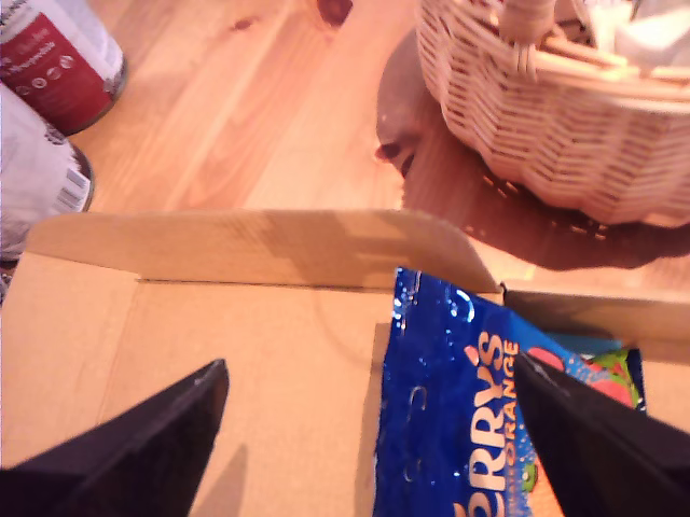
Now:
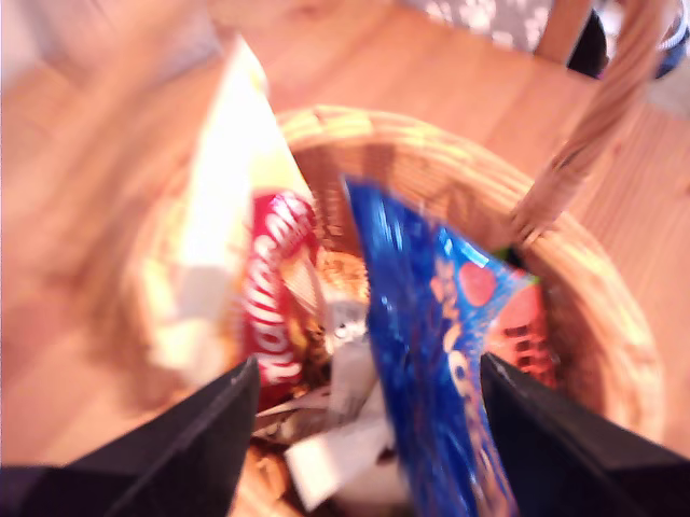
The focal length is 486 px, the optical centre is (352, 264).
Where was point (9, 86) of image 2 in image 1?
out of view
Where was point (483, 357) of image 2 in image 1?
on the gripper
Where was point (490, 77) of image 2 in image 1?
out of view
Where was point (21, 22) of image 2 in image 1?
out of view
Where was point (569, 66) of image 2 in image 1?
out of view
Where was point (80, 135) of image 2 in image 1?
out of view
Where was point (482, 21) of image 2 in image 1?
out of view
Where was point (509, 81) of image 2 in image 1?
out of view
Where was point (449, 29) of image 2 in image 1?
out of view
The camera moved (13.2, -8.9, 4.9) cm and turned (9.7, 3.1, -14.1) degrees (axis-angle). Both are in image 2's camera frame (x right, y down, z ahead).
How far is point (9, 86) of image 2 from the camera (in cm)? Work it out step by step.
Match in image 1: out of view, so can't triangulate
Estimated depth ≈ 41.8 cm
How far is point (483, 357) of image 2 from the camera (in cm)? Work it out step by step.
Match in image 1: it moves with the camera, so can't triangulate
Estimated depth ≈ 13.1 cm
